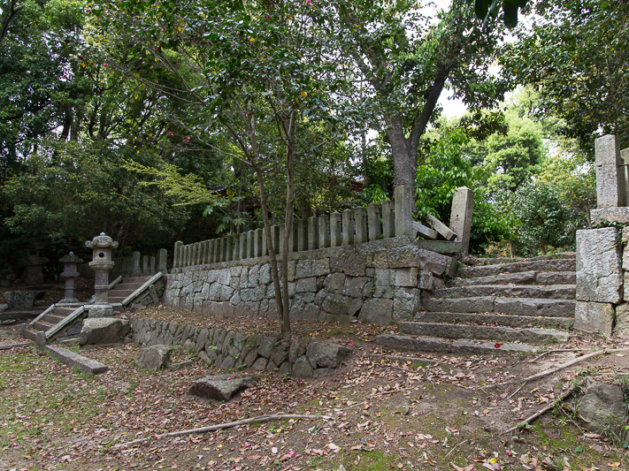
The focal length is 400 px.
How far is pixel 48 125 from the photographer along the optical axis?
48.0 feet

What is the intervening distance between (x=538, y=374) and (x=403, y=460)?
1.45m

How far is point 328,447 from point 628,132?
8814mm

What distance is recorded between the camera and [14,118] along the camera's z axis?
43.9 feet

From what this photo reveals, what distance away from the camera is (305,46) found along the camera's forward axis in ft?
19.1

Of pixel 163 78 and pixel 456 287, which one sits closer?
pixel 456 287

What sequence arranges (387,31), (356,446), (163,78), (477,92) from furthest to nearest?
(163,78), (477,92), (387,31), (356,446)

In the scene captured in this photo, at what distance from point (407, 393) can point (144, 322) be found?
298 inches

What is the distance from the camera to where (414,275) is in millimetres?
5608

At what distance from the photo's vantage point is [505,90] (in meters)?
9.55

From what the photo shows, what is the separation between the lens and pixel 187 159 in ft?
45.7

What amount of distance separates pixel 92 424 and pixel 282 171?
4708 millimetres

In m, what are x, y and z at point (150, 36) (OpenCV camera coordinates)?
(-2.34, -2.85, 5.72)

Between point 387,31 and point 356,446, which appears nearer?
point 356,446

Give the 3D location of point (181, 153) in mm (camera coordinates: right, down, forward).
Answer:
(-4718, -2931, 14227)

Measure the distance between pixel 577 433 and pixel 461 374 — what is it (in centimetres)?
115

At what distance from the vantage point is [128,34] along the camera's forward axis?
5757 mm

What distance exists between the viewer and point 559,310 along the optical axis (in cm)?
456

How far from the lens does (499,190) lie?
16.1m

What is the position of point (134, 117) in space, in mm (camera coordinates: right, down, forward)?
(-6148, -4034, 13730)

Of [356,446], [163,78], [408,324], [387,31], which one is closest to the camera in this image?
[356,446]

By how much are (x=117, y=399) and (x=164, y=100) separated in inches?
246

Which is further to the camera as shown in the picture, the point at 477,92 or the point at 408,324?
the point at 477,92
